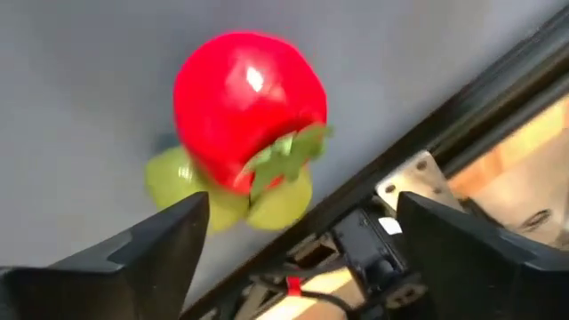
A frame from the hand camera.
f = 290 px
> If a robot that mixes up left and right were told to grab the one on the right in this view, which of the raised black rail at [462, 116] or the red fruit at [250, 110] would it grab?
the red fruit
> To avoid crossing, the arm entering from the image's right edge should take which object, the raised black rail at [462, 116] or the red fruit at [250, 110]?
the raised black rail
